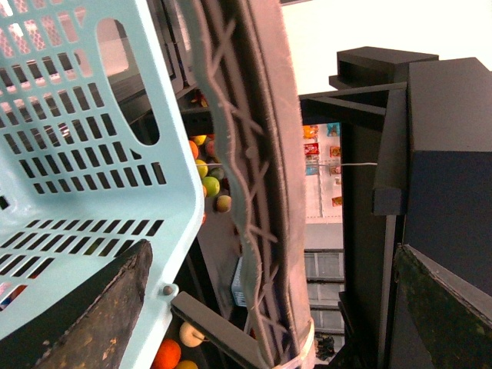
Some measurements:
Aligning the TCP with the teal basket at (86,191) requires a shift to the left.
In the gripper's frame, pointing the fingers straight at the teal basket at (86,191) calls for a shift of 17.4 cm left and 9.3 cm down.
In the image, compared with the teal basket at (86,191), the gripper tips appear lower.
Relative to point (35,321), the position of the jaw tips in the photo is higher.
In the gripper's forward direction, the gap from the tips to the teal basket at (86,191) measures 19.6 cm.
